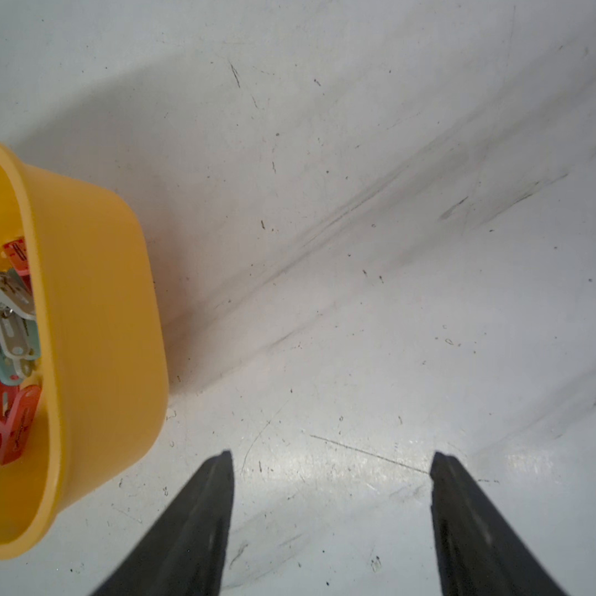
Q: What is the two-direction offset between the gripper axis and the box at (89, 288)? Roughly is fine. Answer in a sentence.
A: Relative to where the gripper currently aims, the box at (89, 288) lies 4 inches to the left and 0 inches up.
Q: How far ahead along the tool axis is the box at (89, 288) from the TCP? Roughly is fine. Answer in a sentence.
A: For the fingertips to be even with the box at (89, 288), the arm must advance 3 inches.
